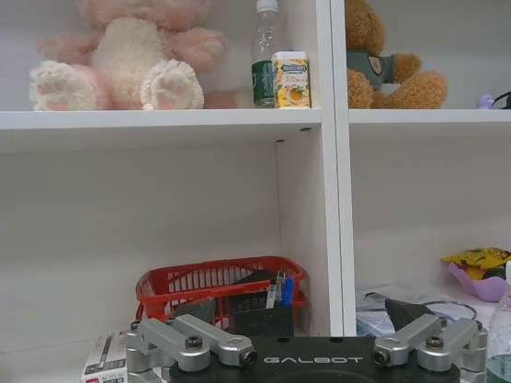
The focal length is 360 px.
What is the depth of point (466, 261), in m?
0.74
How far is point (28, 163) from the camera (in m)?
0.58
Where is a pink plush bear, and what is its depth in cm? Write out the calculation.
Location: (141, 59)
Edge pixels: (43, 55), (221, 55)
Span in pixels = 221 - 43 = 178 px
Real span ~ 23.9 cm
Distance from the camera = focal length * real span / span in pixels = 360 * 23.9 / 178 = 48.3 cm
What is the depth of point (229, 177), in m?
0.67
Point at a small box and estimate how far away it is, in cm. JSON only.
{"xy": [105, 371], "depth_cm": 47.1}
